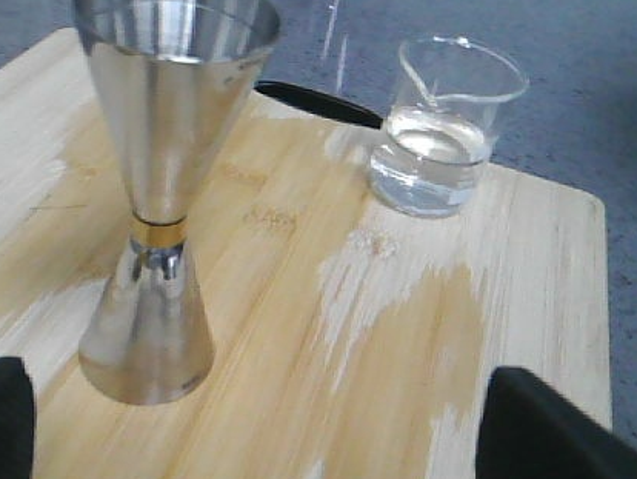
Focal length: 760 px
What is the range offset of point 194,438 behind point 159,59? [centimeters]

6.6

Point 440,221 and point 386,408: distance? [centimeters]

10.5

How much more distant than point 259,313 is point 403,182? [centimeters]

5.6

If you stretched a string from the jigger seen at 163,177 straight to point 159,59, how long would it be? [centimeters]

3.5

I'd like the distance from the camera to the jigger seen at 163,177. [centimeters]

17.6

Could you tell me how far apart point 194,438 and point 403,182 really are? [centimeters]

14.3

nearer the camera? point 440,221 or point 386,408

point 386,408

